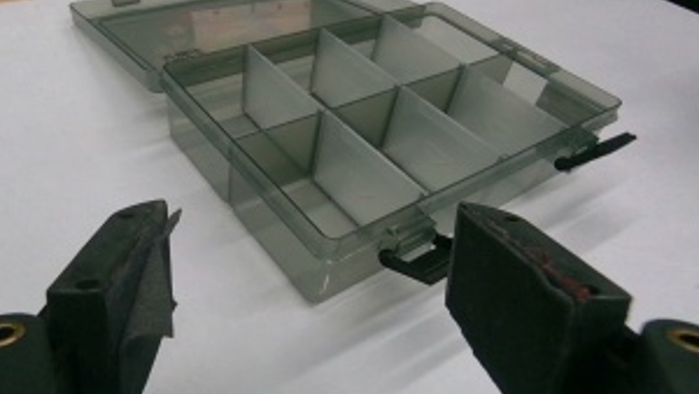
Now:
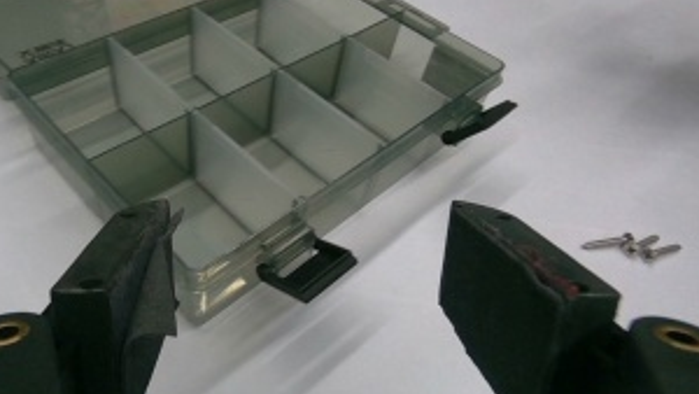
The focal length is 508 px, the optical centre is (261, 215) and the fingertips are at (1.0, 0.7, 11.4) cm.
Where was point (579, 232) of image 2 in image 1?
[697, 273]
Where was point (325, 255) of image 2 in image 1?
[441, 250]
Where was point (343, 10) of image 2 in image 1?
[457, 45]
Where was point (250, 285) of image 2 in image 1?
[372, 270]
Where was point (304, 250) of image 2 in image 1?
[424, 242]
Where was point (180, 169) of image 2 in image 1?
[298, 168]
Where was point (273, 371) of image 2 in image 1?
[385, 356]
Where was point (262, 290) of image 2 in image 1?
[384, 276]
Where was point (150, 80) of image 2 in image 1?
[284, 83]
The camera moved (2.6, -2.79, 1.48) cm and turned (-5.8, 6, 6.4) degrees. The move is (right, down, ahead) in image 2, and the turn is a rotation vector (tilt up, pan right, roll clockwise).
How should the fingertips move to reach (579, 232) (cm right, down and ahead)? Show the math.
Same point in image 1: (697, 273)
Lens distortion: small
Corrected for the turn = (697, 273) rotated by (5.8, -6, -6.4) degrees = (612, 177)
Disparity in y = 177 - 232 = -55 px
Pixels from centre = 177 - 215 = -38 px
Depth = (focal length * move down - pixels from centre * move ahead) / disparity = (508 * (-2.79) - (-38) * 1.48) / (-55) = (-1417.32 - (-56.24)) / (-55) = -1361.08 / (-55) = 24.7 cm
Right of the camera = (x - centre x) * depth / focal length = (579 - 261) * 24.7 / 508 = 15.5 cm
Down from the camera = (y - centre y) * depth / focal length = (232 - 215) * 24.7 / 508 = 0.8 cm
Offset = (right, down, depth) - fingertips = (15.5, 0.8, 24.7) - (1.0, 0.7, 11.4) = (14.5, 0.1, 13.3) cm
Is that point where the fingertips would close? no
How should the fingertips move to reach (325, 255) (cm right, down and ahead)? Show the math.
Same point in image 1: (441, 250)
Lens distortion: small
Corrected for the turn = (441, 250) rotated by (5.8, -6, -6.4) degrees = (383, 182)
Disparity in y = 182 - 255 = -73 px
Pixels from centre = 182 - 215 = -33 px
Depth = (focal length * move down - pixels from centre * move ahead) / disparity = (508 * (-2.79) - (-33) * 1.48) / (-73) = (-1417.32 - (-48.84)) / (-73) = -1368.48 / (-73) = 18.7 cm
Right of the camera = (x - centre x) * depth / focal length = (325 - 261) * 18.7 / 508 = 2.4 cm
Down from the camera = (y - centre y) * depth / focal length = (255 - 215) * 18.7 / 508 = 1.5 cm
Offset = (right, down, depth) - fingertips = (2.4, 1.5, 18.7) - (1.0, 0.7, 11.4) = (1.4, 0.8, 7.3) cm
Is that point where the fingertips would close? no
